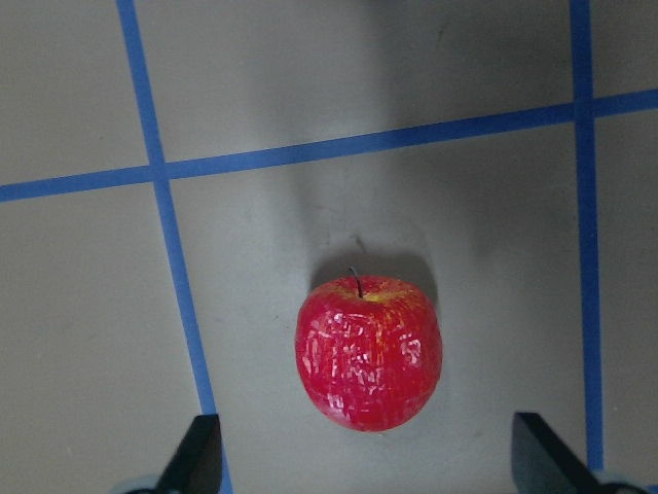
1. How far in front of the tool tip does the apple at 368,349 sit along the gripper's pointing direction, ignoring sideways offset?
61 millimetres or so.
